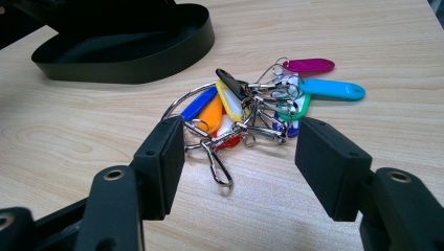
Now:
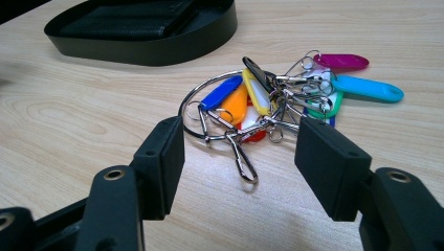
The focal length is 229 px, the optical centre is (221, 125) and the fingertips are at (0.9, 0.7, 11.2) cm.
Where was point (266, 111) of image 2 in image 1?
[239, 118]
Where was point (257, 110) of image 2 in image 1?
[230, 117]
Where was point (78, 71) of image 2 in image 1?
[65, 94]
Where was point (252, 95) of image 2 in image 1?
[226, 104]
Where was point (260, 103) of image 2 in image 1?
[233, 110]
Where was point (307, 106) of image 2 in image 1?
[277, 110]
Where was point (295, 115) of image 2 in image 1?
[266, 119]
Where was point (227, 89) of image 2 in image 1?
[204, 100]
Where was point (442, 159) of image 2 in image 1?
[399, 149]
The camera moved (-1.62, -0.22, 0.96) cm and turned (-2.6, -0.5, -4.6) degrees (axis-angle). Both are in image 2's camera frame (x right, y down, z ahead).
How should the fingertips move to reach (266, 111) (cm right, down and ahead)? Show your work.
Match in image 1: (239, 118)
Lens distortion: small
With the camera's turn undone = (239, 118) rotated by (2.6, 0.5, 4.6) degrees = (242, 109)
Disparity in x = 242 - 266 = -24 px
Pixels from centre = 242 - 221 = 21 px
Depth = (focal length · move right - pixels from centre · move ahead) / disparity = (229 · (-1.62) - 21 · 0.96) / (-24) = (-370.98 - 20.16) / (-24) = -391.14 / (-24) = 16.3 cm
Right of the camera = (x - centre x) · depth / focal length = (266 - 221) · 16.3 / 229 = 3.2 cm
Down from the camera = (y - centre y) · depth / focal length = (111 - 125) · 16.3 / 229 = -1.0 cm
Offset = (right, down, depth) - fingertips = (3.2, -1.0, 16.3) - (0.9, 0.7, 11.2) = (2.3, -1.7, 5.1) cm
Between the fingers? no
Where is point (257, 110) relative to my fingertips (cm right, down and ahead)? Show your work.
Match in image 1: (230, 117)
Lens distortion: small
With the camera's turn undone = (230, 117) rotated by (2.6, 0.5, 4.6) degrees = (233, 107)
Disparity in x = 233 - 257 = -24 px
Pixels from centre = 233 - 221 = 12 px
Depth = (focal length · move right - pixels from centre · move ahead) / disparity = (229 · (-1.62) - 12 · 0.96) / (-24) = (-370.98 - 11.52) / (-24) = -382.5 / (-24) = 15.9 cm
Right of the camera = (x - centre x) · depth / focal length = (257 - 221) · 15.9 / 229 = 2.5 cm
Down from the camera = (y - centre y) · depth / focal length = (110 - 125) · 15.9 / 229 = -1.0 cm
Offset = (right, down, depth) - fingertips = (2.5, -1.0, 15.9) - (0.9, 0.7, 11.2) = (1.6, -1.7, 4.7) cm
Between the fingers? no
